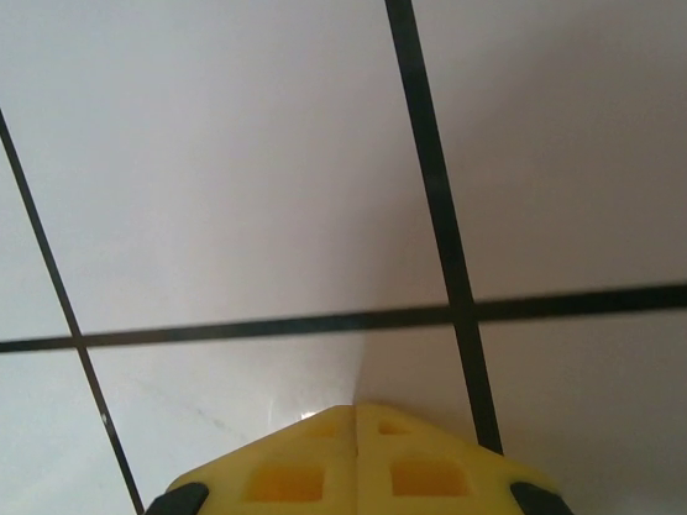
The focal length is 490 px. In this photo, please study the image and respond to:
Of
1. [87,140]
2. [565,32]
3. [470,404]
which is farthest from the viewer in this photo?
[87,140]

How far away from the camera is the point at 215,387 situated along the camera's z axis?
10.8 cm

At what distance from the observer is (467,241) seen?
0.08 meters

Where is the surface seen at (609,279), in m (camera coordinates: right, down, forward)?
(0.038, 0.003, 0.069)

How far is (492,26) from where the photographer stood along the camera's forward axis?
66 mm

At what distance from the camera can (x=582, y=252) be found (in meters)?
0.07

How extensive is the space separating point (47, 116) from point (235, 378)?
0.234 ft

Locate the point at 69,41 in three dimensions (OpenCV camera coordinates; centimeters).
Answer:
(-5.6, -4.4, 9.9)

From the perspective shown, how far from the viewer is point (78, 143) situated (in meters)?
0.11

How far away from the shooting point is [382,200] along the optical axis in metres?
0.08

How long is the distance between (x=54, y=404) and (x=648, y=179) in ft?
0.50

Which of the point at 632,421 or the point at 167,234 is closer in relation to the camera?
the point at 632,421

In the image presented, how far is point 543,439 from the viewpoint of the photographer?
0.08m

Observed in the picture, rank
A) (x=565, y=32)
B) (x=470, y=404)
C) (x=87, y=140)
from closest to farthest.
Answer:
(x=565, y=32)
(x=470, y=404)
(x=87, y=140)

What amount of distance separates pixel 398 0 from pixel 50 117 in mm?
82

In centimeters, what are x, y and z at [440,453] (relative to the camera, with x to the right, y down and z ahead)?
(1.4, 2.8, 7.0)

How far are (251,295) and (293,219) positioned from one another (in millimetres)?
19

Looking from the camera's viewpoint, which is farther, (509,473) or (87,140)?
(87,140)

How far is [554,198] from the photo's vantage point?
6.9 cm

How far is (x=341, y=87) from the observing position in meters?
0.08

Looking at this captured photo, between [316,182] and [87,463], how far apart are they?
114 millimetres

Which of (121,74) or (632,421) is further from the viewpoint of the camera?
(121,74)

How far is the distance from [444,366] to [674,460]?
0.04 m
